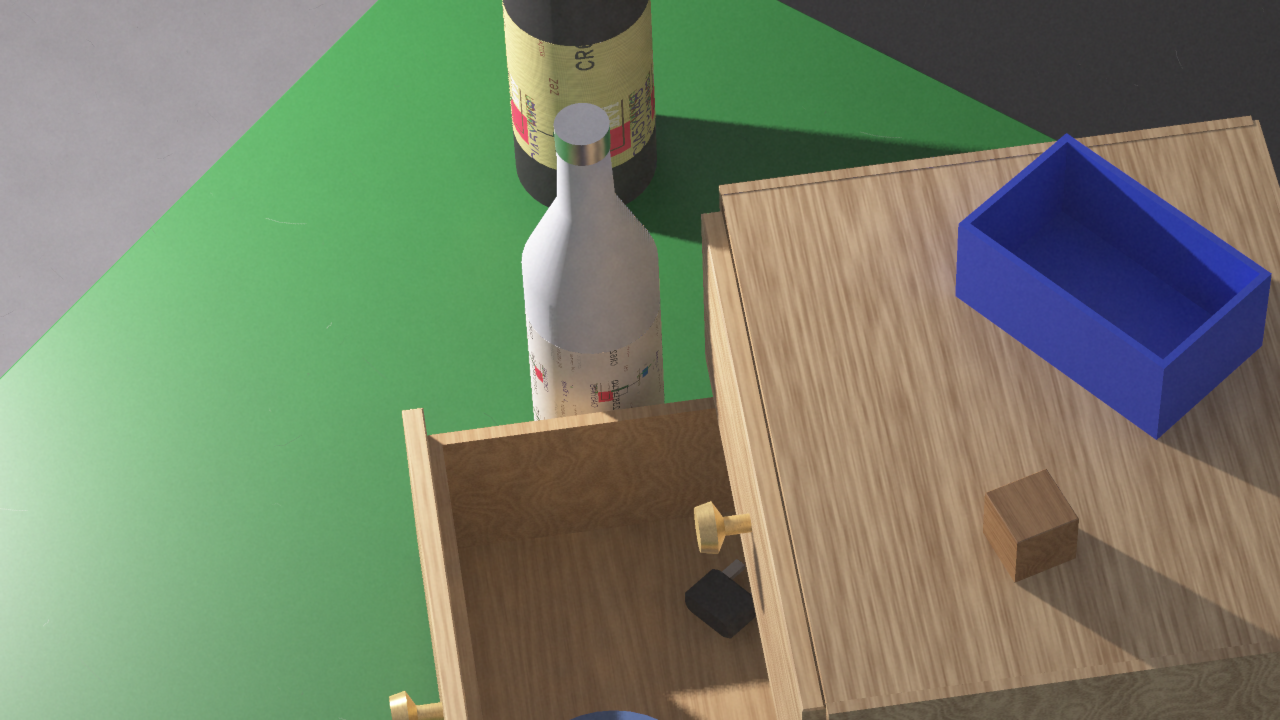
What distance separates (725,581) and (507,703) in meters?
0.14

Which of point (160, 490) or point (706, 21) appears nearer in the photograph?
point (160, 490)

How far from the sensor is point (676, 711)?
8.062 feet

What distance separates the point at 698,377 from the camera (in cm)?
261.4

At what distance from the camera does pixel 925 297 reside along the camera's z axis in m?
2.29

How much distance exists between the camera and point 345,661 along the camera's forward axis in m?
2.50

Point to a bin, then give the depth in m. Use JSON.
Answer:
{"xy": [1112, 285], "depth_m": 2.287}

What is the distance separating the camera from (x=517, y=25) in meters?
2.58

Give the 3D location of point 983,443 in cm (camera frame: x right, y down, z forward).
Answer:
(17.5, 4.3, 223.0)

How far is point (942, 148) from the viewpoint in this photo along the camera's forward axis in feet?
8.92

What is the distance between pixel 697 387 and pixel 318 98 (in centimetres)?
33.4

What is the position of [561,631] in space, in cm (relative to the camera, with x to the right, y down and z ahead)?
(-4.5, 15.5, 249.3)

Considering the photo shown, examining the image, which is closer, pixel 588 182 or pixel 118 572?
pixel 588 182

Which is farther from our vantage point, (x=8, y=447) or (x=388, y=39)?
(x=388, y=39)

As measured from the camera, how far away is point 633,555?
8.281 feet

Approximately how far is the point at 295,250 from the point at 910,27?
1.851 ft

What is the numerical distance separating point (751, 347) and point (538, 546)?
0.27 metres

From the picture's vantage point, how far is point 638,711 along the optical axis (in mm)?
2458

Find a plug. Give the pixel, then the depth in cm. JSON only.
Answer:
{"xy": [722, 601], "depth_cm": 248.0}
